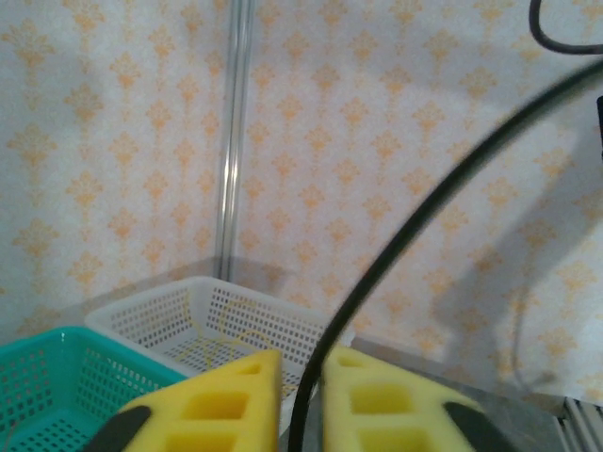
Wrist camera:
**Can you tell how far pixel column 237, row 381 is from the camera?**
7.2 cm

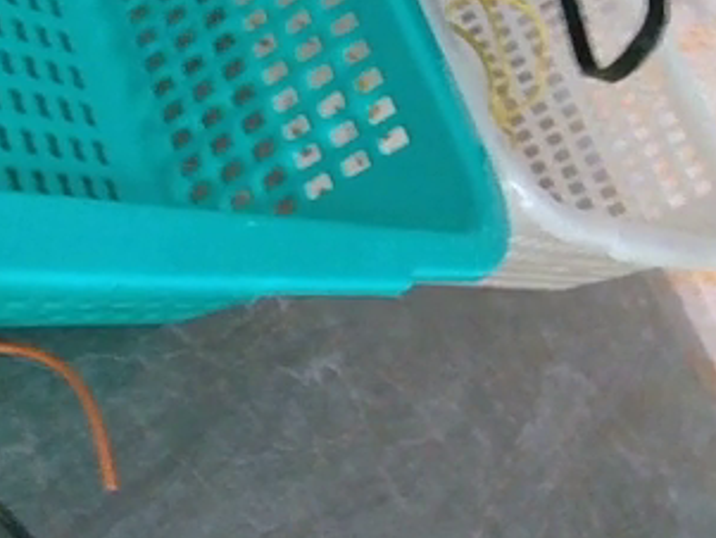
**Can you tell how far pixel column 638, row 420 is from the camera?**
51.8 cm

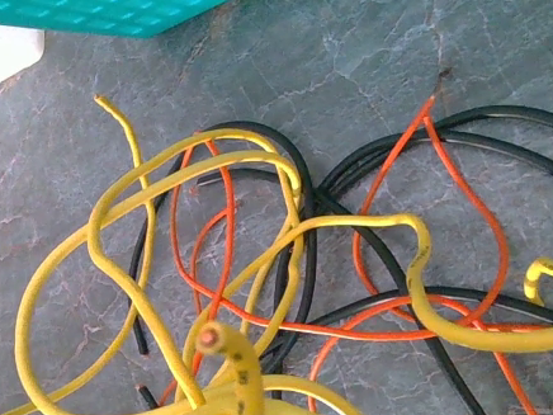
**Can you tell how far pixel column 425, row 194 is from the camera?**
14.3 cm

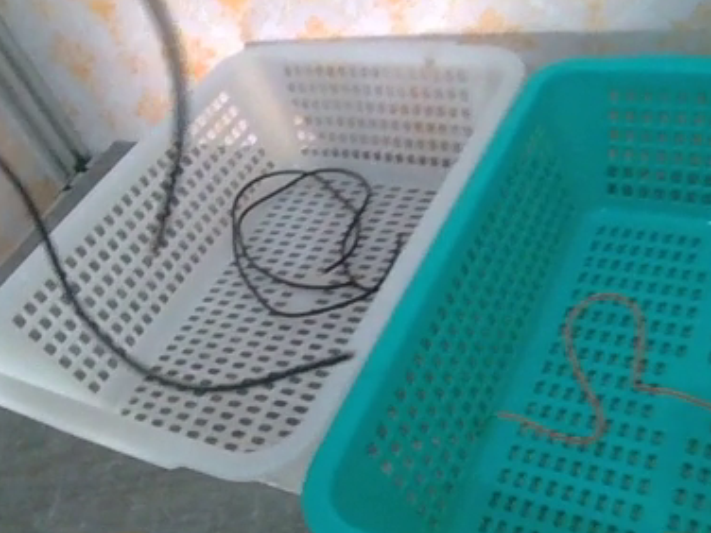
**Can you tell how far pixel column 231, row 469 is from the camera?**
33.1 cm

